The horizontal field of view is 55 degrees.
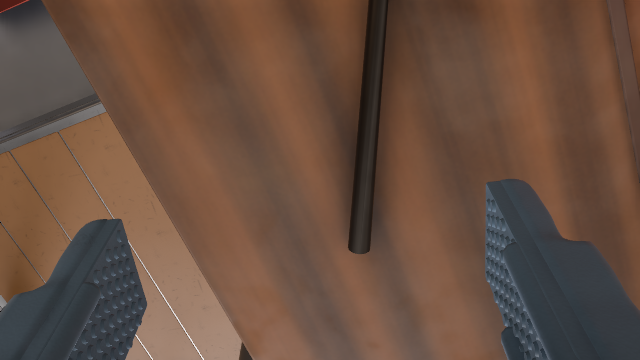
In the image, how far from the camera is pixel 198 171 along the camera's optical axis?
0.26 m

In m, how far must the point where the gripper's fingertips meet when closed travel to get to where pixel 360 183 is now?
0.10

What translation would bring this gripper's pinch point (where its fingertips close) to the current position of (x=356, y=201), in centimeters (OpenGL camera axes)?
(1.9, 0.8, -10.0)

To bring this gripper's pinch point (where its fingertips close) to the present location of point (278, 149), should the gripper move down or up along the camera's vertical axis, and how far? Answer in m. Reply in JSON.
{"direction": "up", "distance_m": 0.030}

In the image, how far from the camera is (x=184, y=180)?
263 millimetres

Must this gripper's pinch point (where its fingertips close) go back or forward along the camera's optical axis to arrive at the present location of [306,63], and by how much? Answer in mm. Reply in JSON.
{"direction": "forward", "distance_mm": 82}

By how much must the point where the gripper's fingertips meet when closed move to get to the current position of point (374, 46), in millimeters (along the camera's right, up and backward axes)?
(24, 67, -69)

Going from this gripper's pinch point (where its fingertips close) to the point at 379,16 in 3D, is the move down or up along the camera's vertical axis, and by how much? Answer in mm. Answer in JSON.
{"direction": "up", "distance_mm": 76}

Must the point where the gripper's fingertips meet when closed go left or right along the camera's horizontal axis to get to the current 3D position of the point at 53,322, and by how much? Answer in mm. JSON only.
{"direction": "left", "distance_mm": 48}

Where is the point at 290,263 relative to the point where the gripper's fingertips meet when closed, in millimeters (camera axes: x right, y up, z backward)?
(-10, -22, -125)

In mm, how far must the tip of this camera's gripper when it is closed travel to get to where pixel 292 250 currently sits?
123

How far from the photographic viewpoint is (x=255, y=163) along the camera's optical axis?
0.26 m

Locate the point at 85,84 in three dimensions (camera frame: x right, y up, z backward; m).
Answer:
(-0.407, 0.166, -1.058)

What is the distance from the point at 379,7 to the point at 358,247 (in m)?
0.10

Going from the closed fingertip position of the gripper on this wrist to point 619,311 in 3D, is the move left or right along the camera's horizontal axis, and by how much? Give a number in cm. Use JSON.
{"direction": "right", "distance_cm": 5.3}

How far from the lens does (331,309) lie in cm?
29.4

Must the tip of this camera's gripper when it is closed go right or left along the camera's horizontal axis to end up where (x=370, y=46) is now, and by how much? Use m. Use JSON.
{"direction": "right", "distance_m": 0.022}

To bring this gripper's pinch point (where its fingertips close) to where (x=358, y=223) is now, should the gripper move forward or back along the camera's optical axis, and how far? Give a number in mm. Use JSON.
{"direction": "forward", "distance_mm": 104}
